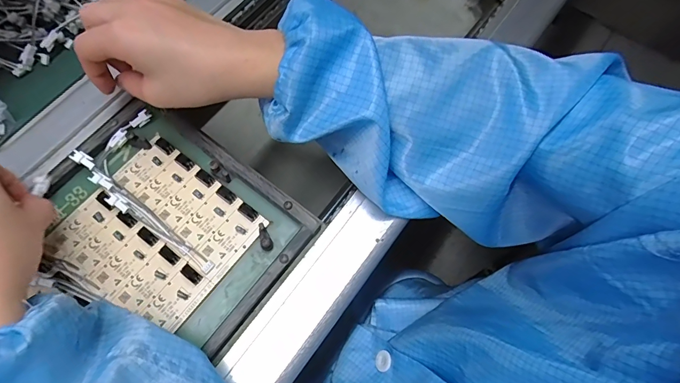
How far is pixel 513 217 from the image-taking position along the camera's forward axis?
0.353m

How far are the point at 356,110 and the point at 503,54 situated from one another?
11.0cm

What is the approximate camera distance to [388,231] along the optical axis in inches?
12.05

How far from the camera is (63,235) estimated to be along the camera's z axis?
28.6 centimetres

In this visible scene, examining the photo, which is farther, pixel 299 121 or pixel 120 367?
pixel 299 121

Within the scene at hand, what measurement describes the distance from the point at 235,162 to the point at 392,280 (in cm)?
28.7

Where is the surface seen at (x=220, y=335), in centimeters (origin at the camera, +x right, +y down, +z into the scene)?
(-8.6, 10.3, 26.3)

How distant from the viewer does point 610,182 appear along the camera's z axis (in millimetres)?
245

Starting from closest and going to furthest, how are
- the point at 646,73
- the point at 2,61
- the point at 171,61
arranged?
the point at 171,61 → the point at 2,61 → the point at 646,73

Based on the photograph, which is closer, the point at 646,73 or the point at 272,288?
the point at 272,288

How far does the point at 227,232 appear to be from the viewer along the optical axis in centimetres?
30.2

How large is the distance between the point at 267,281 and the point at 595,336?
22.2cm

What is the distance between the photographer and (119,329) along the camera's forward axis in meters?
0.232

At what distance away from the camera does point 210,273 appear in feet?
0.943

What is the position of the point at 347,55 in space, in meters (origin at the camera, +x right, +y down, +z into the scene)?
(0.004, -0.092, 0.264)

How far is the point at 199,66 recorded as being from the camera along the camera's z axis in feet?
0.843

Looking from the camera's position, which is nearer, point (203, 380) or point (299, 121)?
point (203, 380)

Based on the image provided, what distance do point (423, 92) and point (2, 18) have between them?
15.20 inches

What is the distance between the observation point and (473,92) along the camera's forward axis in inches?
10.88

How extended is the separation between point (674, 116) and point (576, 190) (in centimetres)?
6.3

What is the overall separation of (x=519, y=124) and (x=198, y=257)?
250 mm

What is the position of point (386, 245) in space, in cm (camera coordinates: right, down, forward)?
(3.6, 4.3, 30.4)

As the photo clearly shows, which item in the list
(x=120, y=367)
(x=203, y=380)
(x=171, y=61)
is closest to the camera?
(x=120, y=367)
